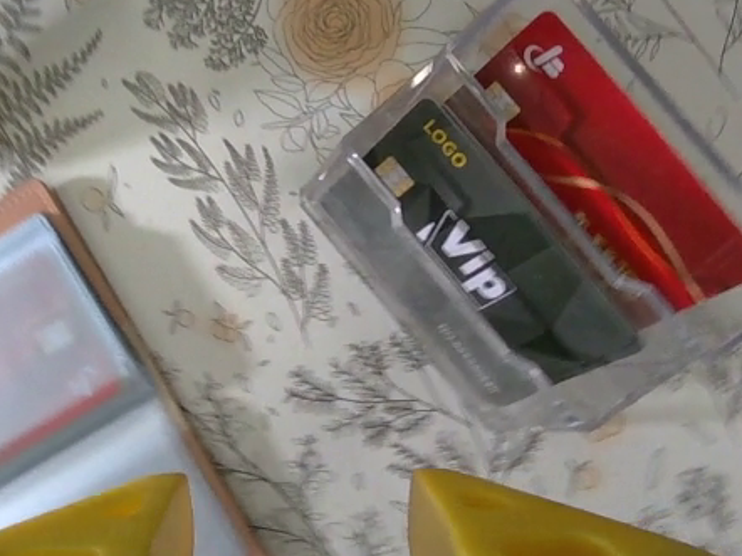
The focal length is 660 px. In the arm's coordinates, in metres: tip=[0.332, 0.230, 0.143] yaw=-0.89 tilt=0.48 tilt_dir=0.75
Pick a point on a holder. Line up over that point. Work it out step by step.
Holder: at (214, 523)
Spot straight below the gripper: (311, 372)
Offset right in the picture: about -0.034 m
Offset up in the picture: about -0.048 m
Picture right, in the arm's axes = (cos(yaw), sin(yaw)) = (cos(-0.89), sin(-0.89)) = (0.629, -0.777)
Picture up, in the arm's axes = (-sin(yaw), cos(yaw)) = (0.777, 0.629)
Move = offset right * picture right + offset up * picture up = -0.034 * (0.629, -0.777) + (-0.048) * (0.777, 0.629) = (-0.059, -0.004) m
New position = tip + move = (0.332, 0.230) + (-0.059, -0.004) = (0.273, 0.226) m
Length of the move = sqrt((-0.059)^2 + (-0.004)^2) = 0.059 m
Already lined up (within 0.02 m)? 0.059 >= 0.02, so no
